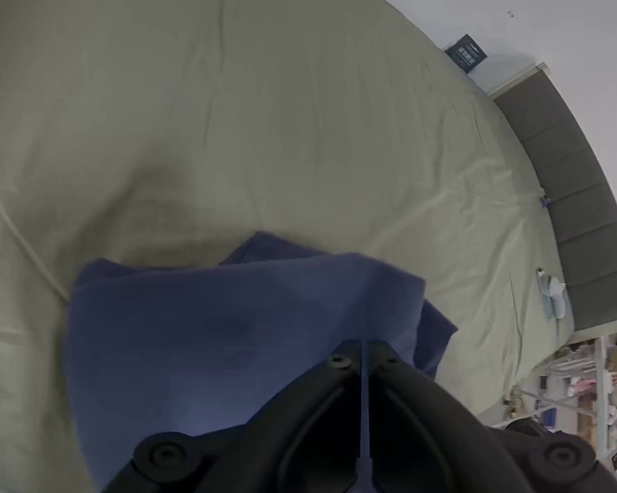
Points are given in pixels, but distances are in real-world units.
Estimate the distance that separates the point at (382, 174) and the point at (306, 62). Answer: 6.0 in
What is the depth value of the point at (382, 174)? Answer: 10.9 in
The point at (306, 62) nearer to the lens than the point at (480, 261)? True or false? Answer: true
Estimate the camera's range to the point at (467, 317). Answer: 11.8 in
From where the camera is, is the point at (349, 143) the more distant one compared to the point at (517, 14)? True or false? Answer: false
From this vantage point, how far off is the point at (365, 184)? Answer: 10.2 in
How far is the point at (467, 317) away from the point at (349, 143)? Answer: 9.9 in
